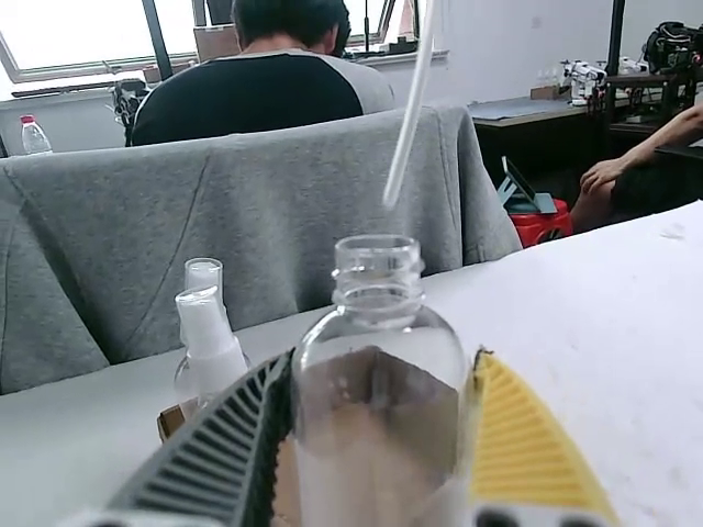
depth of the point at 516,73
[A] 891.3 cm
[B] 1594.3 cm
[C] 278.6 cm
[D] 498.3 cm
C
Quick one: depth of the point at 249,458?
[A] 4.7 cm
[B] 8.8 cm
B
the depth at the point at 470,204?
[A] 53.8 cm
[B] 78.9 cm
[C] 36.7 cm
A
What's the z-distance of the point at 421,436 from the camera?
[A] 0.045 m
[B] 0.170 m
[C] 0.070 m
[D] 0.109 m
D
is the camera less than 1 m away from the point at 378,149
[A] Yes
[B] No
A
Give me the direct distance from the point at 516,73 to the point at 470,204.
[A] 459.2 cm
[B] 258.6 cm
B
